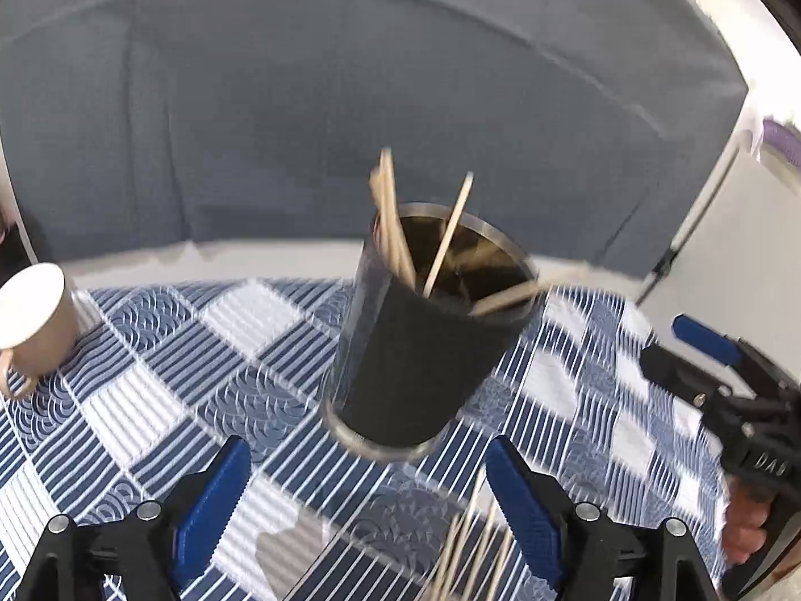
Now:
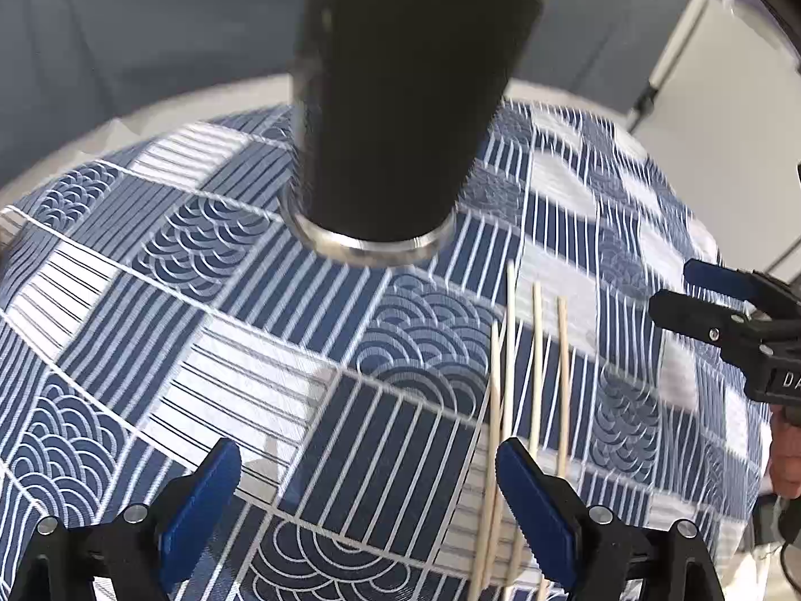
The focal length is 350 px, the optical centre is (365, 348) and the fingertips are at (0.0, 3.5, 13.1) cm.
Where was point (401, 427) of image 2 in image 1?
[372, 578]
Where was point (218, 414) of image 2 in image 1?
[252, 544]
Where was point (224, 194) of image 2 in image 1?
[277, 371]
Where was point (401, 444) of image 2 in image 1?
[369, 588]
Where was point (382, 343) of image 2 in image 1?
[371, 521]
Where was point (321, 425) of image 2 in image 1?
[319, 567]
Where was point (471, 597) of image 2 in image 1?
out of view
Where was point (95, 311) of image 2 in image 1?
[164, 441]
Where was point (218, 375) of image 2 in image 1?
[257, 519]
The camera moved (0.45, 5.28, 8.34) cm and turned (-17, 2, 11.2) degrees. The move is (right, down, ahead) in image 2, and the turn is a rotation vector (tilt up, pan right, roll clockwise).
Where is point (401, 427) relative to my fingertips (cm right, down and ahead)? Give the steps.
Match in image 1: (372, 578)
Lens distortion: too large to triangulate
Estimated depth ≈ 16.2 cm
Right of the camera = (x − centre x) × depth ÷ focal length = (401 − 365) × 16.2 ÷ 350 = 1.7 cm
Down from the camera = (y − centre y) × depth ÷ focal length = (427 − 348) × 16.2 ÷ 350 = 3.7 cm
From the fingertips = (right, down, depth) − fingertips = (1.7, 3.7, 16.2) − (0.0, 3.5, 13.1) = (1.7, 0.2, 3.1) cm
Between the fingers? no
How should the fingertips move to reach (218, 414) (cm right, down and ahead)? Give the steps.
Match in image 1: (252, 544)
Lens distortion: large, but it has little effect on this depth
Without the rotation = (252, 544) rotated by (17, -2, -11.2) degrees = (279, 442)
Shift in x = 279 − 218 = 61 px
Pixels from centre = 279 − 365 = -86 px
Depth = (focal length × move right − pixels from centre × move ahead) ÷ shift = (350 × 0.45 − (-86) × 8.34) ÷ 61 = (157.5 − (-717.24)) ÷ 61 = 874.74 ÷ 61 = 14.3 cm
Right of the camera ≈ -6.5 cm
Down from the camera ≈ 2.9 cm
From the fingertips = (right, down, depth) − fingertips = (-6.5, 2.9, 14.3) − (0.0, 3.5, 13.1) = (-6.5, -0.6, 1.2) cm
Between the fingers? no
